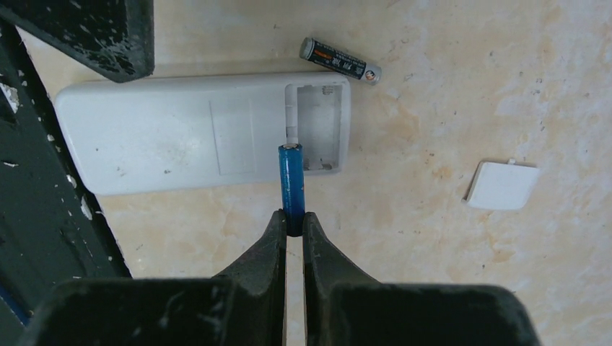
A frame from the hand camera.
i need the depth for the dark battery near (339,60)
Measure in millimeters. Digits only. 151
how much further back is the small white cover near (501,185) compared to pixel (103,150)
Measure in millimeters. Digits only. 74
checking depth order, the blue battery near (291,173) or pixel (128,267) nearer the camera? blue battery near (291,173)
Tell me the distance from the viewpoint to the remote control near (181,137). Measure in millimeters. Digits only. 145
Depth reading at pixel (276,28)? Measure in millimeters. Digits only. 147
